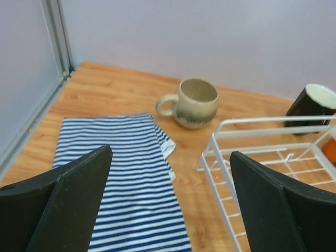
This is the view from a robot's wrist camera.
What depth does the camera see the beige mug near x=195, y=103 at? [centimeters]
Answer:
39.6 cm
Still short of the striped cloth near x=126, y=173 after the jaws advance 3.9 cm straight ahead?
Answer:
yes
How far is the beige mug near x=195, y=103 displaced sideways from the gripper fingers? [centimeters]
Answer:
4.3 cm right
